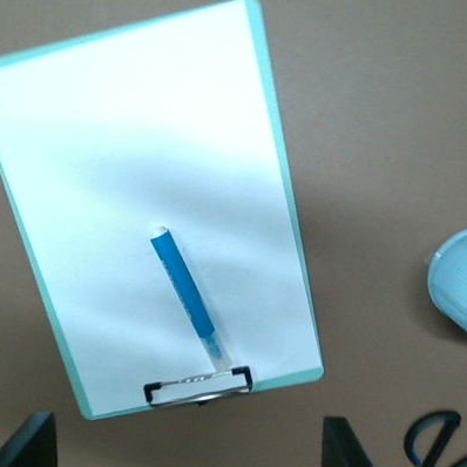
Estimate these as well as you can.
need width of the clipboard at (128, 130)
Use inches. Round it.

9 in wide.

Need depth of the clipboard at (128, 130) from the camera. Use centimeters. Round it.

Depth: 35 cm.

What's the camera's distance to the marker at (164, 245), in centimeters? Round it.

36 cm.

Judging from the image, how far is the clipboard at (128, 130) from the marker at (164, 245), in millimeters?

92 mm or so.

